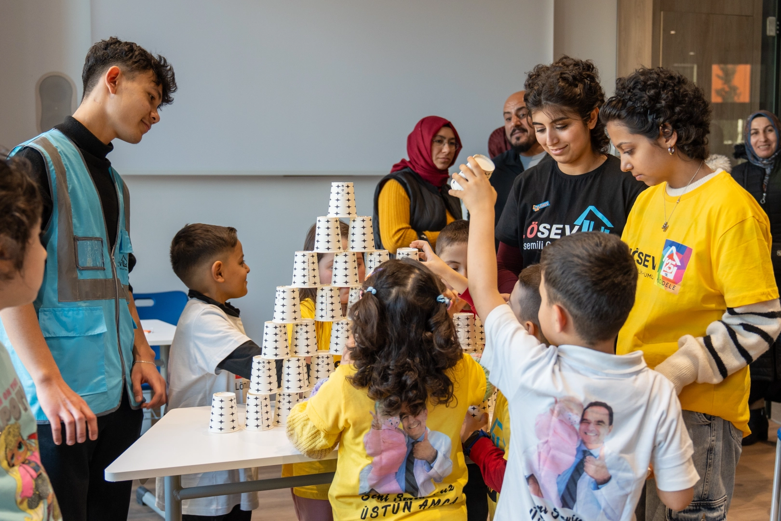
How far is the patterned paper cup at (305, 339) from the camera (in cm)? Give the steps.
Endpoints: (304, 318), (304, 356)
True span ≈ 10.6 cm
Apparent span = 356 − 318 = 38 px
Focal length ≈ 630 px
Distance = focal length × true span ÷ apparent span = 630 × 10.6 ÷ 38 = 175.7 cm
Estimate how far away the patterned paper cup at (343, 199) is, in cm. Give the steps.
Endpoints: (341, 181), (341, 217)
True span ≈ 11.1 cm
Apparent span = 217 − 181 = 36 px
Distance = focal length × true span ÷ apparent span = 630 × 11.1 ÷ 36 = 194.2 cm
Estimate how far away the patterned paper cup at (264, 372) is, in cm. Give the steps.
Endpoints: (261, 355), (261, 394)
True span ≈ 10.5 cm
Apparent span = 394 − 355 = 39 px
Distance = focal length × true span ÷ apparent span = 630 × 10.5 ÷ 39 = 169.6 cm
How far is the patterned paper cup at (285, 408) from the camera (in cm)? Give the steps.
Endpoints: (283, 392), (283, 426)
True span ≈ 9.3 cm
Apparent span = 426 − 392 = 34 px
Distance = focal length × true span ÷ apparent span = 630 × 9.3 ÷ 34 = 172.3 cm
